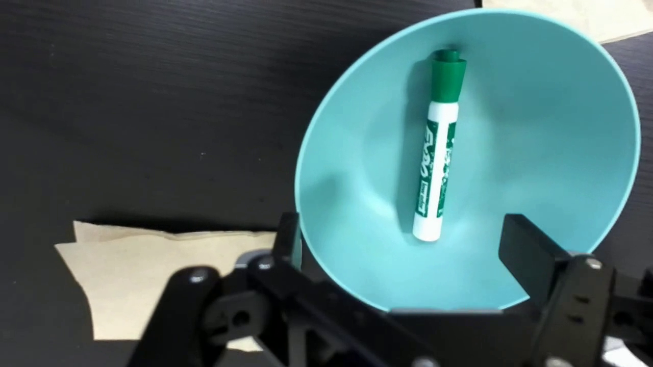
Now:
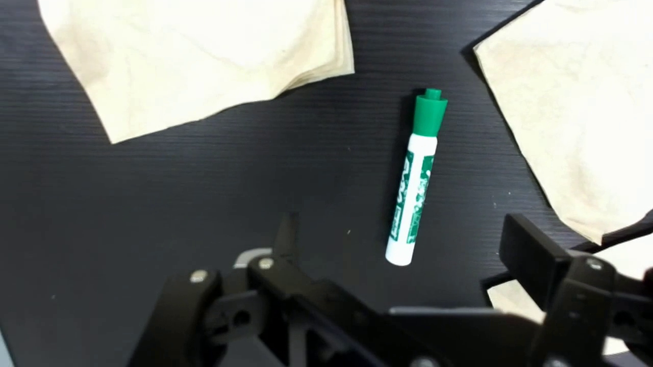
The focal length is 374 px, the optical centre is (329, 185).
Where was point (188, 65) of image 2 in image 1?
out of view
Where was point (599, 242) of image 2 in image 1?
out of view
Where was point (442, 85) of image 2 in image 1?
out of view
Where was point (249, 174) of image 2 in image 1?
out of view
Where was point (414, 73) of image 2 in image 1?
out of view
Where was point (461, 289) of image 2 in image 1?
out of view
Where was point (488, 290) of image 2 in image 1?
out of view
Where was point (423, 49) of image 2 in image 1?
out of view
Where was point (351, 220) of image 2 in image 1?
out of view
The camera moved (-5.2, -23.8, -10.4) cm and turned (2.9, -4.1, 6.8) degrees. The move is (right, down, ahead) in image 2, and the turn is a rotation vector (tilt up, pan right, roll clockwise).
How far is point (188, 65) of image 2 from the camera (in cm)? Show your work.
Same point in image 1: out of view, so can't triangulate
Depth by eye ~ 21.8 cm
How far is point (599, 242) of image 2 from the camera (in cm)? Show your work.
Same point in image 1: out of view, so can't triangulate
Depth by eye ~ 26.3 cm
